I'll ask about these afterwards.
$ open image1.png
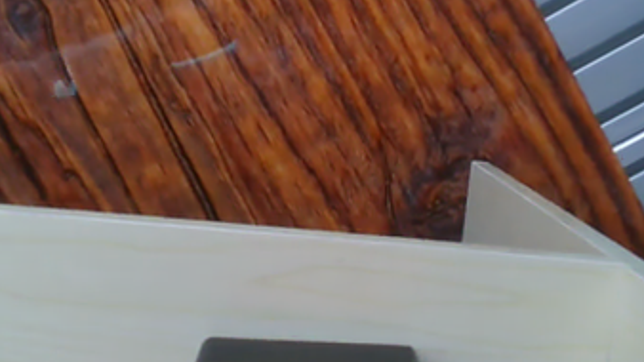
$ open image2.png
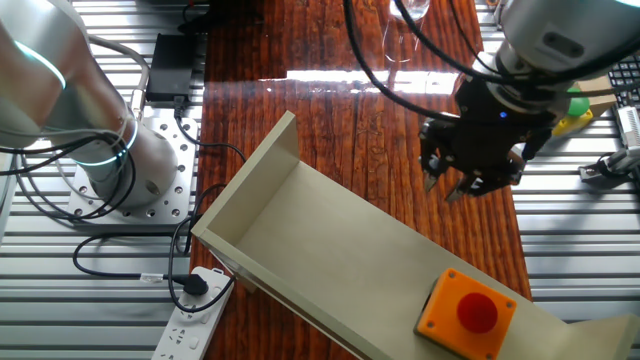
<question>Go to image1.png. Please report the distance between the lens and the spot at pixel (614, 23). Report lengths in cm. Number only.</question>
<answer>55.0</answer>
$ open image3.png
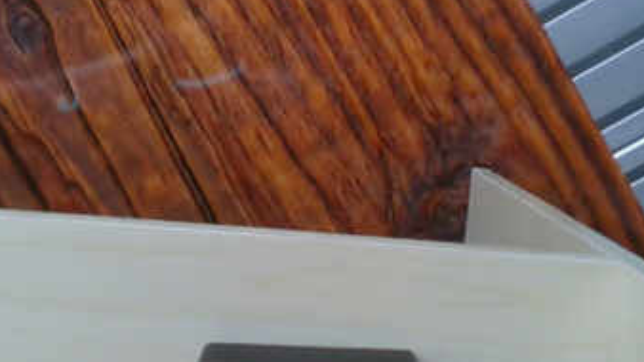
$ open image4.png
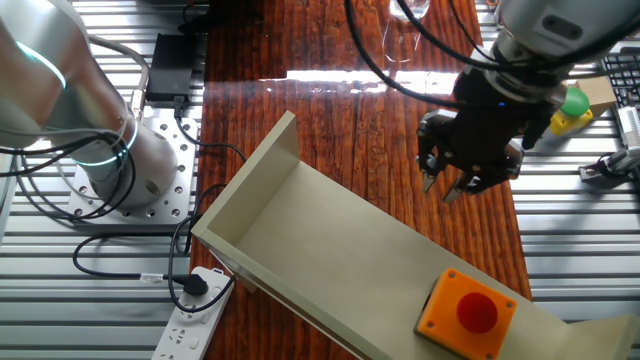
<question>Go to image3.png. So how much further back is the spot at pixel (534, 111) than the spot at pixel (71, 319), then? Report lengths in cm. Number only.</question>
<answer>25.1</answer>
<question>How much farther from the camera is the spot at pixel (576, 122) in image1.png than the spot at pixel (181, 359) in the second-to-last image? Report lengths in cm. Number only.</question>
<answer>25.0</answer>
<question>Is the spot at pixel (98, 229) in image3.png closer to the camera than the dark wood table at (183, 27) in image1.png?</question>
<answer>Yes</answer>
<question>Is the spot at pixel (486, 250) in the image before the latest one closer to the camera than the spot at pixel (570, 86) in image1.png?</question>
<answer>Yes</answer>
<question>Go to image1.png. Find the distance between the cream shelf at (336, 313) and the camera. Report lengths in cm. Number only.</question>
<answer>30.7</answer>
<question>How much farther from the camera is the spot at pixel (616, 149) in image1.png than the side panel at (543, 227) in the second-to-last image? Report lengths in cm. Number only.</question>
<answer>16.5</answer>
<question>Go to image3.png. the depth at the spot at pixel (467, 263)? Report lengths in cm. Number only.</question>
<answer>30.5</answer>
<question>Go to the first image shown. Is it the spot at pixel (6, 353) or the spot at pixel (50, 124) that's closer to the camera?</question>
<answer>spot at pixel (6, 353)</answer>
